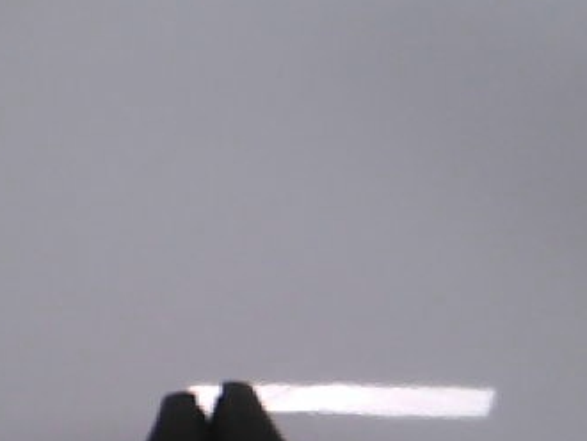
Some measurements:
pixel (312, 88)–pixel (13, 219) distance (centimetres)	10.5
pixel (84, 136) camera range (centimetres)	27.7
spatial distance pixel (564, 56) to pixel (265, 338) (centimetres)	12.8
